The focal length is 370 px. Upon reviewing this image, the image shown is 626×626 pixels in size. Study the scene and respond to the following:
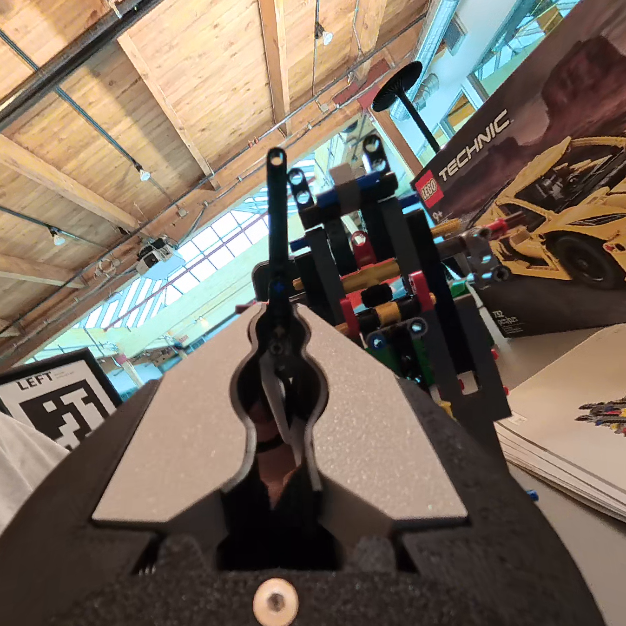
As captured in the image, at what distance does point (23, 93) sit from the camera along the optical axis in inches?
91.27

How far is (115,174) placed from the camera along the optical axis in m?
4.135

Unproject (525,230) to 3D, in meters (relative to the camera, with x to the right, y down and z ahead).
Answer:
(0.228, -0.085, 0.439)

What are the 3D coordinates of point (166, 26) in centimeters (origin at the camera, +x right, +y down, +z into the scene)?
(-118.9, -224.0, 311.6)

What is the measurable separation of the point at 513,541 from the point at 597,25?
0.384 m

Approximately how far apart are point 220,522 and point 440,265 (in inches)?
4.80

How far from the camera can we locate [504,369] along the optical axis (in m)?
0.468

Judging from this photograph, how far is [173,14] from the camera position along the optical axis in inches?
121.57

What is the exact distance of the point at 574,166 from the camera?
0.366 metres

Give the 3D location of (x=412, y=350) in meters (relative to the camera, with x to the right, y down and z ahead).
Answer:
(0.037, 0.016, 0.146)

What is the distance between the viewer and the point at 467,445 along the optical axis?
78 mm

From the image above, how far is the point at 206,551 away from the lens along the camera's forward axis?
0.067 metres

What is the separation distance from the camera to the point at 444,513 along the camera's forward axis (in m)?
0.064

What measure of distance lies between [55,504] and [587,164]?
0.437 meters

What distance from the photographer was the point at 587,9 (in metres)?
0.310

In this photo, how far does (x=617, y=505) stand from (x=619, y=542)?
0.018m
